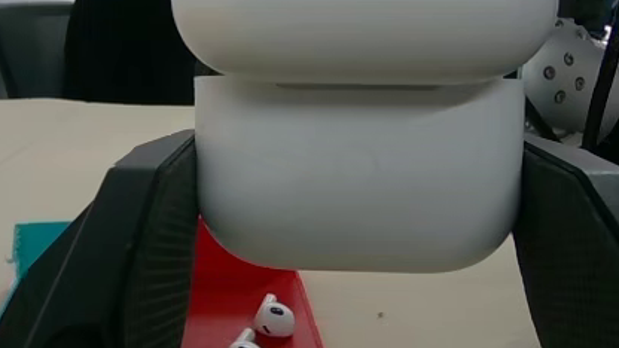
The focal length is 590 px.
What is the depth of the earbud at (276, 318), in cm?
31.1
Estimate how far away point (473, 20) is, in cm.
7.6
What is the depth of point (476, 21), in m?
0.076
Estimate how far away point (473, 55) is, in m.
0.078
